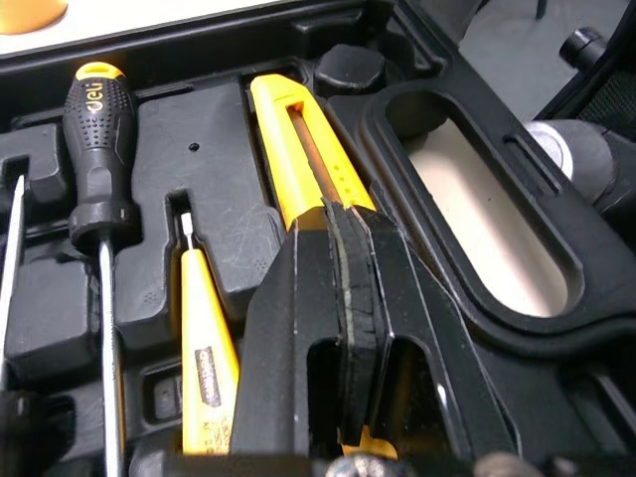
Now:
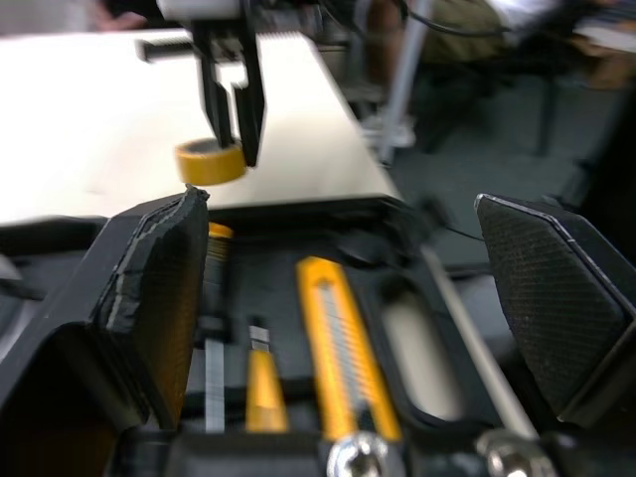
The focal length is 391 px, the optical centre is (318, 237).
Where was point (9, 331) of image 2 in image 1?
out of view
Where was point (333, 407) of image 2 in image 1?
hidden
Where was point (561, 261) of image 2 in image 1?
on the gripper
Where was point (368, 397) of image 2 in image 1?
hidden
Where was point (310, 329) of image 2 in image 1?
[276, 198]
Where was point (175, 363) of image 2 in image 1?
on the gripper
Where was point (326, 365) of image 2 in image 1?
hidden
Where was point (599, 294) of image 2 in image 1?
on the gripper
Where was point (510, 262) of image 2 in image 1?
on the gripper
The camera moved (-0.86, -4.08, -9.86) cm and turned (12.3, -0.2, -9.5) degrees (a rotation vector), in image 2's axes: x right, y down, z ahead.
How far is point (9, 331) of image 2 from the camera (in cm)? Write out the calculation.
In image 1: out of view, so can't triangulate
Estimated depth ≈ 21.3 cm
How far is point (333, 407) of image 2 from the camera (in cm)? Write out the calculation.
In image 1: hidden, so can't triangulate
Estimated depth ≈ 19.1 cm
